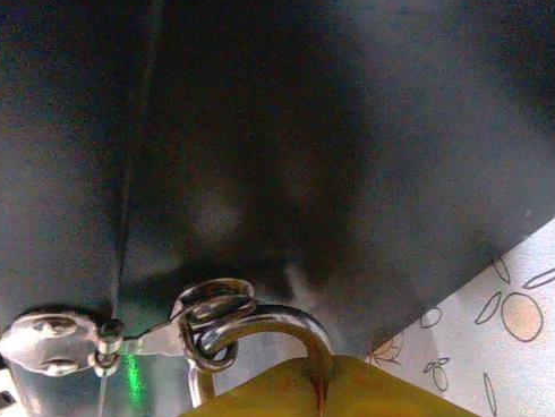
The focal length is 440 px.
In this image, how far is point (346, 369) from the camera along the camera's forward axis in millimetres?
83

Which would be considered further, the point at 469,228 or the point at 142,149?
the point at 469,228

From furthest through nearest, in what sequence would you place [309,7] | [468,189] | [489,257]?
[489,257]
[468,189]
[309,7]

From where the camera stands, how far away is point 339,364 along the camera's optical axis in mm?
85

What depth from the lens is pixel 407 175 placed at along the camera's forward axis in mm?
60

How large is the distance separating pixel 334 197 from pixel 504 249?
0.142 feet

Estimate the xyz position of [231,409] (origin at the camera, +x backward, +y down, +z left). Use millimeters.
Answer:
(-71, 32, 7)

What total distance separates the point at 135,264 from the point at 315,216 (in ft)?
0.093

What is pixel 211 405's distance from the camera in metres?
0.072

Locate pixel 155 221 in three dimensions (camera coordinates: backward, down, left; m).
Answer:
(-0.060, 0.002, 0.016)

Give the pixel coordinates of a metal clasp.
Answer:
[54, 346]

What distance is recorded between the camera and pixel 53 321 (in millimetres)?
71

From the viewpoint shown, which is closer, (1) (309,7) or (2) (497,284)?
(1) (309,7)

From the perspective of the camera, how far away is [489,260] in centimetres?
8.6

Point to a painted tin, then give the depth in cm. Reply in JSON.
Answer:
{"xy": [344, 112], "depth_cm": 4.9}

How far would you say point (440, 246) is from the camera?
7.8 cm

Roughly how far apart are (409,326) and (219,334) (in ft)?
0.185

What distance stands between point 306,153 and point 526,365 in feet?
0.205

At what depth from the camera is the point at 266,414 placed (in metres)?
0.071
